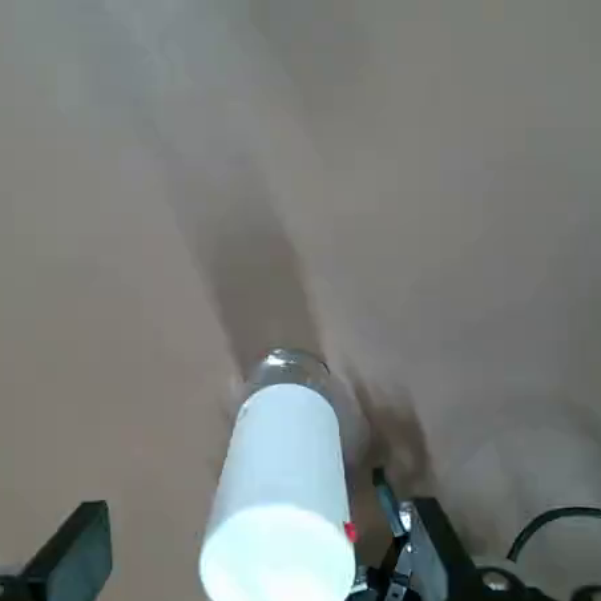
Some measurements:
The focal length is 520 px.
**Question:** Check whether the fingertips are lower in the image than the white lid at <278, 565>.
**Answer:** no

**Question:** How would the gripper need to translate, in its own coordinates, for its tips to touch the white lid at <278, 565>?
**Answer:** right: 0.1 inches, down: 1.5 inches, forward: 1.1 inches

